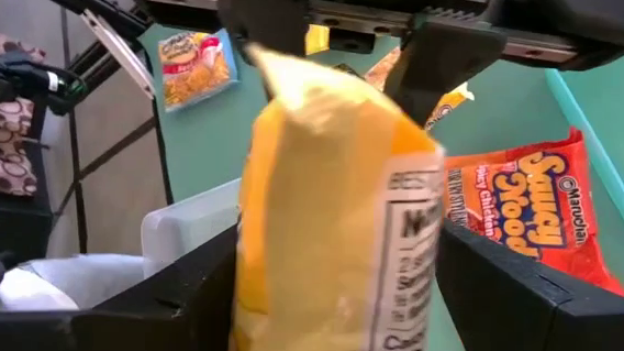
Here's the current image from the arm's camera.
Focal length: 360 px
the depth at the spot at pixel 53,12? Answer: Estimated at 267.1 centimeters.
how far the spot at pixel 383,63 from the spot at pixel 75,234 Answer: ~238.7 centimeters
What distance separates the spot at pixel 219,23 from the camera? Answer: It's about 15.6 centimeters away.
